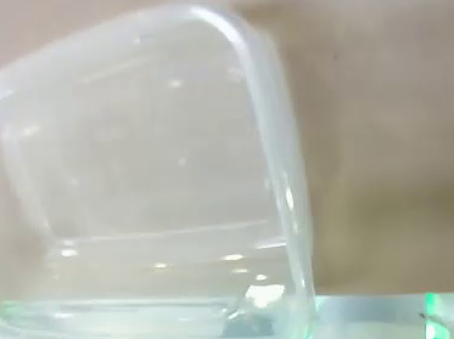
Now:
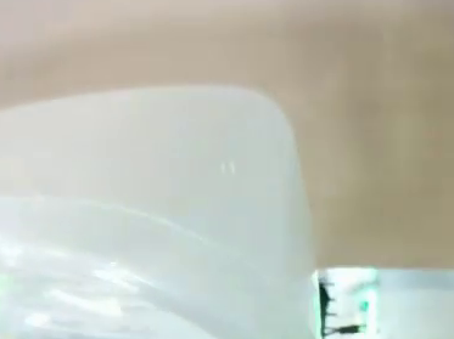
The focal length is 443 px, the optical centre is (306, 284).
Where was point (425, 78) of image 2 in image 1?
hidden
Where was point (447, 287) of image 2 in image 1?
[388, 321]
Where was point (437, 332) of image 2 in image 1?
out of view
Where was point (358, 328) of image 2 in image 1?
out of view
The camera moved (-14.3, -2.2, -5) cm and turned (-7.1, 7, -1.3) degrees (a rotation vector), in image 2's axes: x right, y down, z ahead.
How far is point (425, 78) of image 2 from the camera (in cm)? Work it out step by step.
In image 1: hidden, so can't triangulate
Depth by eye ≈ 28.9 cm
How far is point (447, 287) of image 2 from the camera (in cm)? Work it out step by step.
In image 1: (388, 321)
Lens distortion: too large to triangulate
Depth by eye ≈ 52.6 cm
